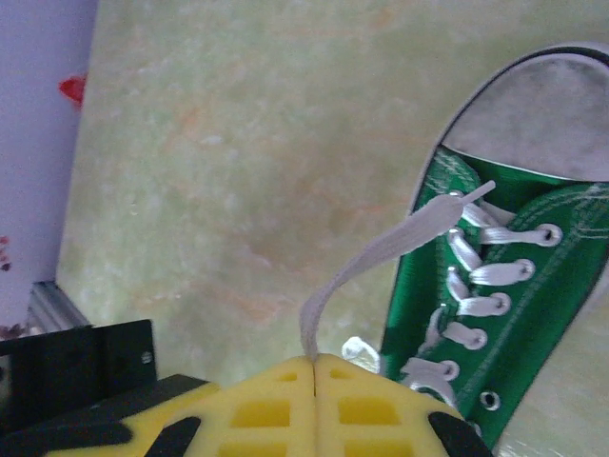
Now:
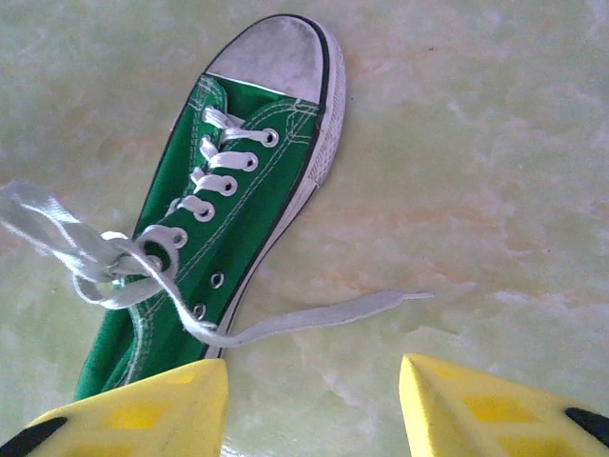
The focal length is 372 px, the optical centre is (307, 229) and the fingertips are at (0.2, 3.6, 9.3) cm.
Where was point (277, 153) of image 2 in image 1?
[560, 252]
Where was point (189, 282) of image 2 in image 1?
[462, 409]
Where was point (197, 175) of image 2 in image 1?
[457, 288]
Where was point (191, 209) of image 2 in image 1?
[460, 341]
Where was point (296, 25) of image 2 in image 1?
[577, 69]
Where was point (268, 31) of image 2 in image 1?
[532, 87]
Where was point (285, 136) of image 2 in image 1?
[571, 230]
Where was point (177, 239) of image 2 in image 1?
[447, 371]
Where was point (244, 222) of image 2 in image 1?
[519, 336]
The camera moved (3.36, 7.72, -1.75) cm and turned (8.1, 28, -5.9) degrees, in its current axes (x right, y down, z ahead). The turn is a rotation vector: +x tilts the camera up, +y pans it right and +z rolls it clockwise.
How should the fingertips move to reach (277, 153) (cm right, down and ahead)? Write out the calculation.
Match in image 1: (560, 252)
Lens distortion: small
With the camera's turn undone = (560, 252) rotated by (-8.1, -28, 5.9) degrees = (345, 312)
Parallax in y = 312 - 153 = 159 px
Pixels from centre = 312 - 229 = 83 px
Depth = (focal length * move down - pixels from centre * move ahead) / parallax = (372 * 7.72 - 83 * (-1.75)) / 159 = (2871.84 - (-145.25)) / 159 = 3017.09 / 159 = 19.0 cm
Right of the camera = (x - centre x) * depth / focal length = (277 - 307) * 19.0 / 372 = -1.5 cm
Down from the camera = (y - centre y) * depth / focal length = (153 - 229) * 19.0 / 372 = -3.9 cm
Offset = (right, down, depth) - fingertips = (-1.5, -3.9, 19.0) - (0.2, 3.6, 9.3) = (-1.7, -7.5, 9.7) cm
Between the fingers? no
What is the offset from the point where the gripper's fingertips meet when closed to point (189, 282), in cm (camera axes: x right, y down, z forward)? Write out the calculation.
Match in image 1: (462, 409)
Lens distortion: small
With the camera's turn undone = (462, 409) rotated by (-8.1, -28, 5.9) degrees = (254, 471)
Parallax in y = 471 - 282 = 189 px
Pixels from centre = 471 - 229 = 242 px
Depth = (focal length * move down - pixels from centre * move ahead) / parallax = (372 * 7.72 - 242 * (-1.75)) / 189 = (2871.84 - (-423.5)) / 189 = 3295.34 / 189 = 17.4 cm
Right of the camera = (x - centre x) * depth / focal length = (189 - 307) * 17.4 / 372 = -5.5 cm
Down from the camera = (y - centre y) * depth / focal length = (282 - 229) * 17.4 / 372 = 2.5 cm
Offset = (right, down, depth) - fingertips = (-5.5, 2.5, 17.4) - (0.2, 3.6, 9.3) = (-5.7, -1.1, 8.1) cm
Between the fingers? no
